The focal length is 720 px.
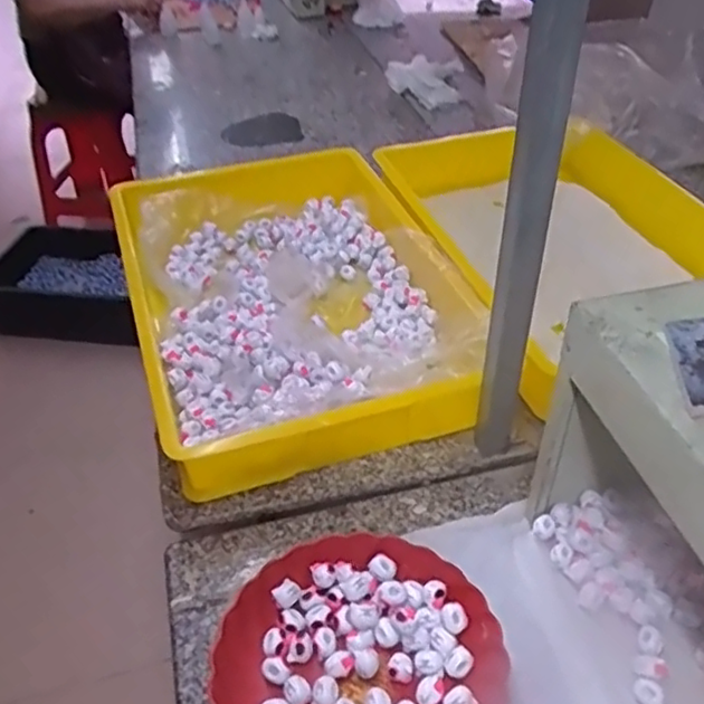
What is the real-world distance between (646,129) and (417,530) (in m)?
0.926

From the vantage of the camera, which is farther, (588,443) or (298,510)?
(298,510)

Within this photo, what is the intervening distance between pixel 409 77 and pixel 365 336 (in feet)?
3.098

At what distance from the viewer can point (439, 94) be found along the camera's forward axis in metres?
1.631

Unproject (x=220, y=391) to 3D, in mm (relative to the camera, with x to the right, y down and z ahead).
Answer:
(-161, 49, 885)

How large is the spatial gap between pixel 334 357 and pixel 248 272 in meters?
0.254

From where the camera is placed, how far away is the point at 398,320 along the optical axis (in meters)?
1.005

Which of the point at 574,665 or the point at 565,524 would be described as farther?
the point at 565,524

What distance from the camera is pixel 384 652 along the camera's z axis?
2.158ft

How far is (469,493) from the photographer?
2.654 feet

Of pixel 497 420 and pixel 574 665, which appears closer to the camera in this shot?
pixel 574 665

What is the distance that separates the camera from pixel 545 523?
73.2 centimetres

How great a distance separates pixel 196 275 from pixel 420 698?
0.711 meters

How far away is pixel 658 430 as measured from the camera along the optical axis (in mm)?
494

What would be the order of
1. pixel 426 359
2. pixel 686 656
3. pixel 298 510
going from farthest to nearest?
pixel 426 359 > pixel 298 510 > pixel 686 656

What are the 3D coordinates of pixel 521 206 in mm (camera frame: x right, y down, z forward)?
(146, -126, 623)

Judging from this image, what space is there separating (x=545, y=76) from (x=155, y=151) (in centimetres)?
123.2

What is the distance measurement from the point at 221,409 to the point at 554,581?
423 millimetres

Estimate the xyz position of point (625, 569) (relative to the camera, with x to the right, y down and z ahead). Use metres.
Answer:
(0.262, 0.209, 0.692)

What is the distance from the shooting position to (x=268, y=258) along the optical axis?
1.115 meters

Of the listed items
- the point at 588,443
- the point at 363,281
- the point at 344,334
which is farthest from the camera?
the point at 363,281

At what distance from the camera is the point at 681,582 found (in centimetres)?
67.7

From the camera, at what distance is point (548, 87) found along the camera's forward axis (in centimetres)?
55.5
